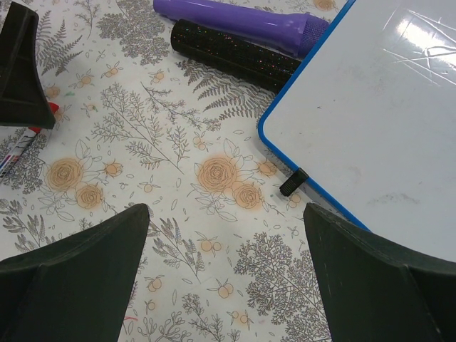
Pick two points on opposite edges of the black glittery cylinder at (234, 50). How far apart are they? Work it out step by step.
Physical size ≈ 4.1 cm
Edge pixels: (226, 72), (239, 38)
Size in pixels = √((239 - 226)² + (72 - 38)²) = 36 px
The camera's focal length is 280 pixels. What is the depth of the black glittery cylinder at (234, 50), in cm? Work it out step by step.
Distance from the camera = focal length × physical size / size in pixels = 280 × 4.1 / 36 = 31.9 cm
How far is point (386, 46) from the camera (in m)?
0.238
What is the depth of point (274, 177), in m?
0.308
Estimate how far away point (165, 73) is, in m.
0.358
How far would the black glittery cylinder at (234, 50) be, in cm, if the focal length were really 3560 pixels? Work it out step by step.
Distance from the camera = focal length × physical size / size in pixels = 3560 × 4.1 / 36 = 405.4 cm
